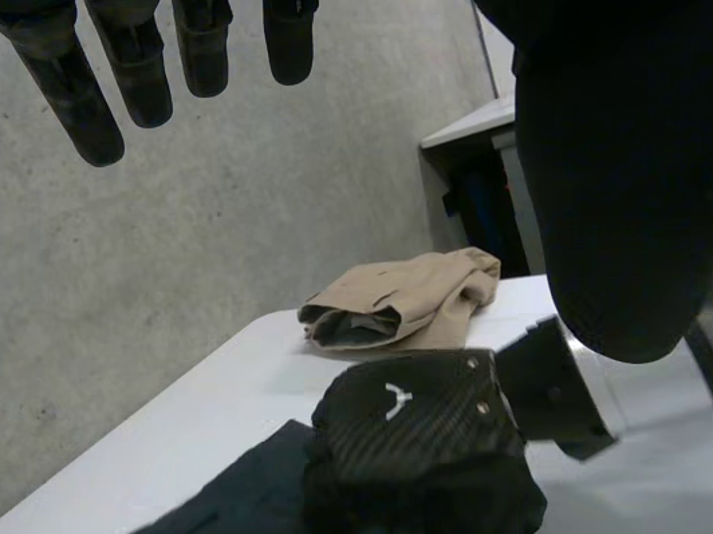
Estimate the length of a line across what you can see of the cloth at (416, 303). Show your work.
Physical span ≈ 25.3 cm
Edge pixels: (299, 319), (494, 293)
Span in pixels = sqrt((494 - 299)^2 + (319 - 293)^2) = 197 px
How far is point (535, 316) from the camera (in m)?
0.60
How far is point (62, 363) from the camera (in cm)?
70.0
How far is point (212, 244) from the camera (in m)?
0.94
